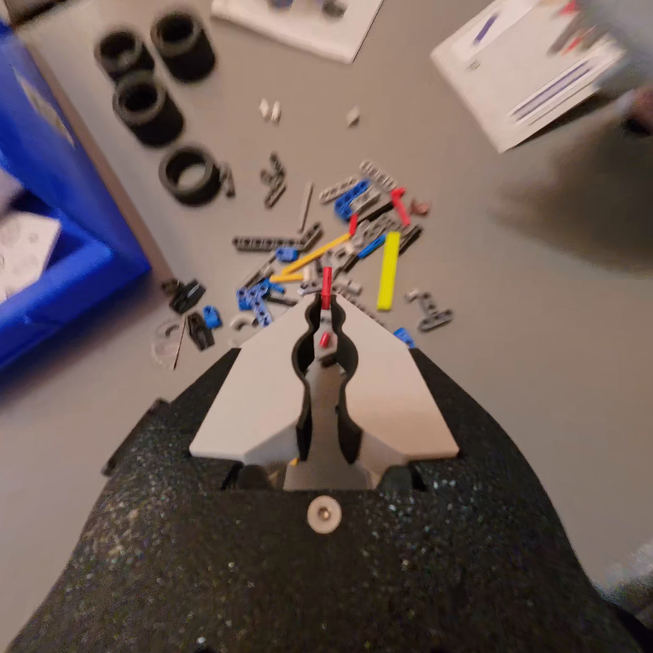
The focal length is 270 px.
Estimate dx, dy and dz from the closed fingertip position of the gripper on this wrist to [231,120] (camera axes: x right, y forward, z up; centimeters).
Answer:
(-7.7, 6.9, 15.2)

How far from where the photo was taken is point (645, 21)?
9.2cm

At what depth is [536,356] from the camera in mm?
180

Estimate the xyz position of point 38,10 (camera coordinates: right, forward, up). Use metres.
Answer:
(-0.266, 0.253, 0.292)

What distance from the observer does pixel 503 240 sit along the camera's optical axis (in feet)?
0.635

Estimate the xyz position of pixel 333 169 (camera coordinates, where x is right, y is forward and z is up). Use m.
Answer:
(0.005, 0.210, 0.120)

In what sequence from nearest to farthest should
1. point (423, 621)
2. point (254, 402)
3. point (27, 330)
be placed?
point (423, 621)
point (254, 402)
point (27, 330)

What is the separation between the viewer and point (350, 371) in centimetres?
10.4

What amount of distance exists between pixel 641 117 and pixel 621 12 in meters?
0.171

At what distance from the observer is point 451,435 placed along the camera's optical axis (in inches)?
2.69

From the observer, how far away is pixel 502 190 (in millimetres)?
199

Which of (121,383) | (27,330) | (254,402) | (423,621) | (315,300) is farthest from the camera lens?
(121,383)

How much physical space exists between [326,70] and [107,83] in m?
0.188

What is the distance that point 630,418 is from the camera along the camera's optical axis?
0.171m

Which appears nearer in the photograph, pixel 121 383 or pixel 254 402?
pixel 254 402

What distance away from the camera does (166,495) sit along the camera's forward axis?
56 mm

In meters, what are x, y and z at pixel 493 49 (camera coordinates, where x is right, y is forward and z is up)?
(0.125, 0.205, 0.207)

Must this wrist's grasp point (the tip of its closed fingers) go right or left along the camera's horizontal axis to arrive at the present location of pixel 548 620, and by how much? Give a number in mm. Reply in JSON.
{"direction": "right", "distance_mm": 31}

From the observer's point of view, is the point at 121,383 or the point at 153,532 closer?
the point at 153,532

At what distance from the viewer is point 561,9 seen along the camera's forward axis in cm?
19.3

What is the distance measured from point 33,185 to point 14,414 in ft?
0.580

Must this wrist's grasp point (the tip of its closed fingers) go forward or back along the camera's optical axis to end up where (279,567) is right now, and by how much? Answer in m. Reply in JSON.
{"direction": "back", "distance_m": 0.109}

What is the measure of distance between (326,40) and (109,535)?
32.7 centimetres

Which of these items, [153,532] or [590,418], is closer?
[153,532]

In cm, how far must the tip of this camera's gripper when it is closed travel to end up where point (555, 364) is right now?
15.7

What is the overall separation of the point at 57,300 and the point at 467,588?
217 mm

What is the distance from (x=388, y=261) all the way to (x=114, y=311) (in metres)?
0.203
